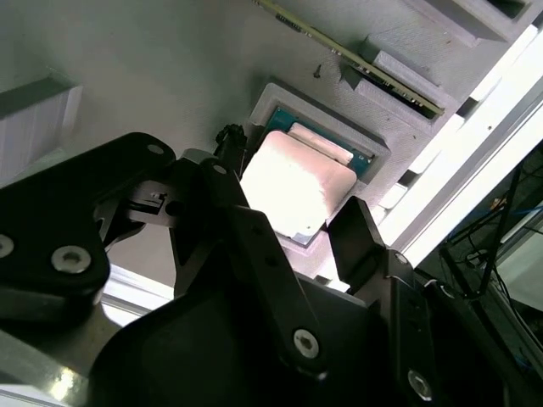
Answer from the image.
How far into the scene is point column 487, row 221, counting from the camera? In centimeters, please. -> Approximately 106 cm.
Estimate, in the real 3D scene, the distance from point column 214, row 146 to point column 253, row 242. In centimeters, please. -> Approximately 8 cm.
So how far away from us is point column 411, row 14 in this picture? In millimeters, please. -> Approximately 121 mm.
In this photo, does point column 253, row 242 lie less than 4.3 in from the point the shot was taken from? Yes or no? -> Yes.
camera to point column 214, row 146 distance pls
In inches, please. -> Approximately 6 in.
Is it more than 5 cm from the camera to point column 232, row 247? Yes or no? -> Yes.
